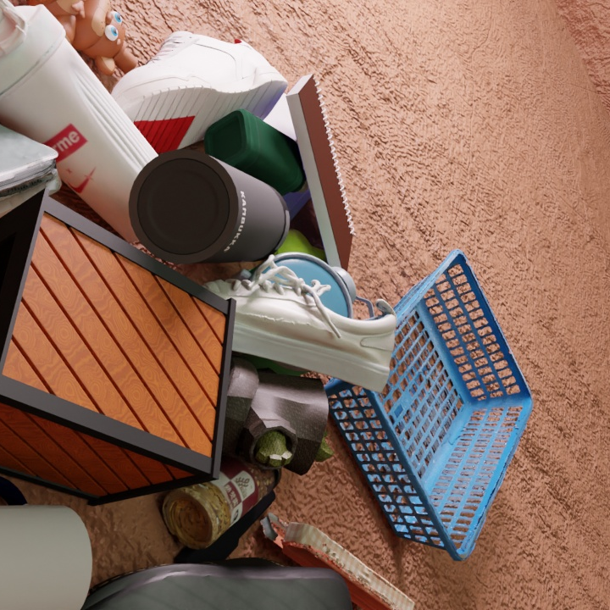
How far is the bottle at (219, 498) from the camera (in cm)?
68.0
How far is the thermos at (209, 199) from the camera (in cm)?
67.3
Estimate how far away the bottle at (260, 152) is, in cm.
82.1
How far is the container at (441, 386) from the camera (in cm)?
97.5
